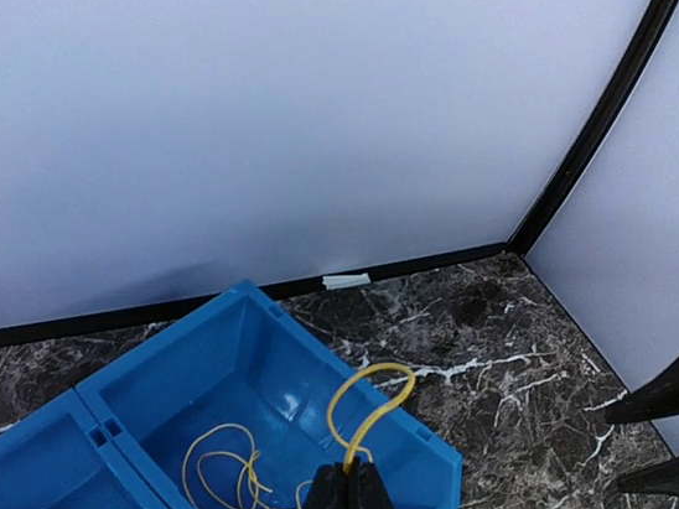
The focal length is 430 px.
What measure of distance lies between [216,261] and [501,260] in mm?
441

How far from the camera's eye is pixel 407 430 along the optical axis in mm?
263

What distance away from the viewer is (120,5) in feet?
0.704

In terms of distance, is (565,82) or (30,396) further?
(565,82)

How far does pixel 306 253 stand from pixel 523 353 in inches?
12.02

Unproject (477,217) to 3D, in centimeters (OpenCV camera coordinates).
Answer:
(20.4, -5.5, 60.5)

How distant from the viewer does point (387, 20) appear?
1.029 ft

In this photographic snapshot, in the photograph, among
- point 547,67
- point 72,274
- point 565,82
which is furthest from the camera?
point 565,82

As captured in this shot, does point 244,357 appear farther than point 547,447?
No

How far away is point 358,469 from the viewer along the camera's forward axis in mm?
84

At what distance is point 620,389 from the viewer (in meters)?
0.505

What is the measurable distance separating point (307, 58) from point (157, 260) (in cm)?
23.2

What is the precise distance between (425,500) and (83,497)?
26.5 cm

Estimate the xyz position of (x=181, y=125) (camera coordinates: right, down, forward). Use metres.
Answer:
(-0.121, -0.099, 0.301)

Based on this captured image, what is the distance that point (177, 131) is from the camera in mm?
303

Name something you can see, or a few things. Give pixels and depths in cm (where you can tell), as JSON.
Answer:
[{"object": "yellow cable", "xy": [373, 409]}, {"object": "white tape scrap", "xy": [346, 281], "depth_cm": 52.5}]

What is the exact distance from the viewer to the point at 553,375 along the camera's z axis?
1.611 feet

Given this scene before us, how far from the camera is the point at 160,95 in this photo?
275 millimetres
